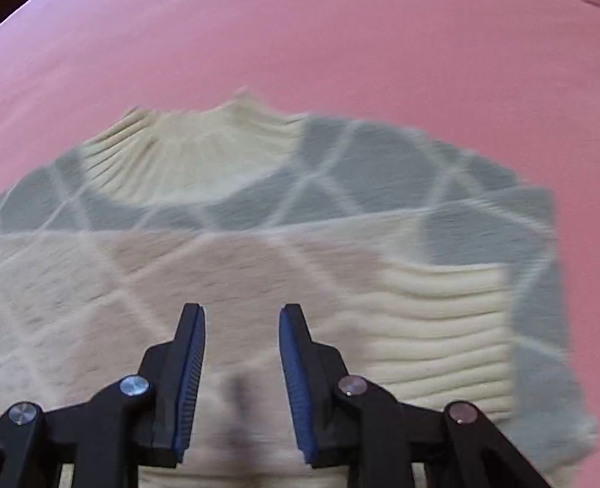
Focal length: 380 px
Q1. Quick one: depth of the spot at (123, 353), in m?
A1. 0.158 m

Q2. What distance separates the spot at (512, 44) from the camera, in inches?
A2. 11.4 in

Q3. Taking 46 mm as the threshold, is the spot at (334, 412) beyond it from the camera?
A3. yes

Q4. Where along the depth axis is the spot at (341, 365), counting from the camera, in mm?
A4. 92 mm

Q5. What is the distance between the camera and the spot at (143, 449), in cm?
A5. 6.1 cm

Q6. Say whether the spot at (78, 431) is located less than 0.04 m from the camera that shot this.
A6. no

